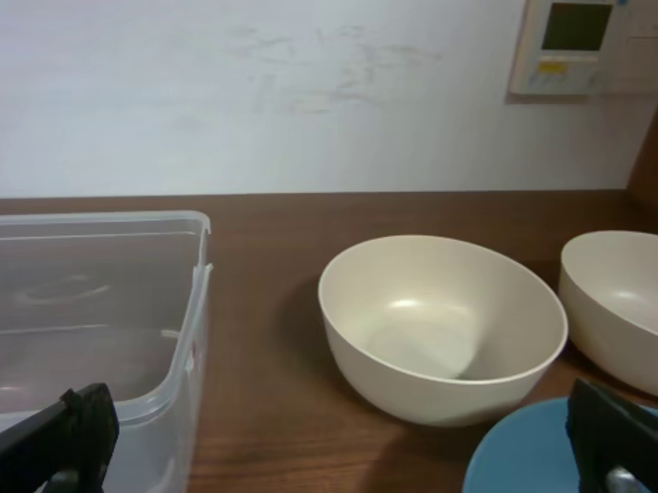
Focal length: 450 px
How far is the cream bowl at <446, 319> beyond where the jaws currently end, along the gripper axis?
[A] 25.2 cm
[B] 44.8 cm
A

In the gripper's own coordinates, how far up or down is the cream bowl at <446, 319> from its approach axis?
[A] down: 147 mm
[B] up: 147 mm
A

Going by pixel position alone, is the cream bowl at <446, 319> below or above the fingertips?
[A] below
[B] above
B

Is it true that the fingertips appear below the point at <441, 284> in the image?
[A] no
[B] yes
B

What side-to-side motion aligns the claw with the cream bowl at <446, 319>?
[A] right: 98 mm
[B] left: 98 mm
A

